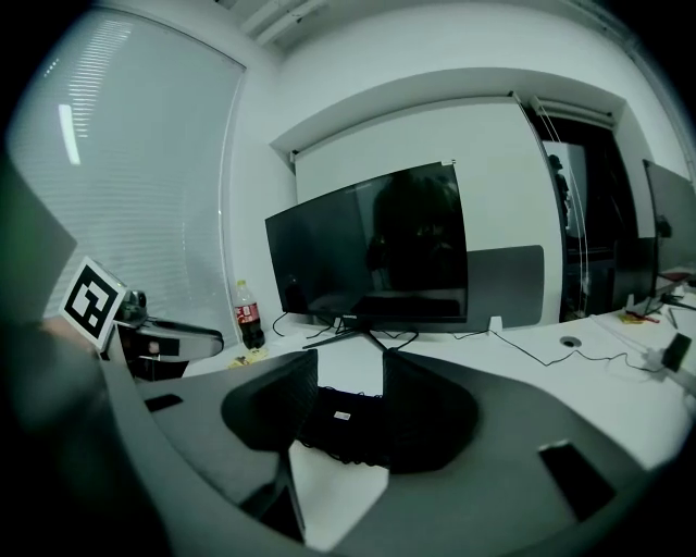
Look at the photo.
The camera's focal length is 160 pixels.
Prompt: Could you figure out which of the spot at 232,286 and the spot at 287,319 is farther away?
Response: the spot at 287,319

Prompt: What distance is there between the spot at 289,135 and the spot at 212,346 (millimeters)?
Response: ~1097mm

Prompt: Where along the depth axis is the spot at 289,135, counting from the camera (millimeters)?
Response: ~765mm

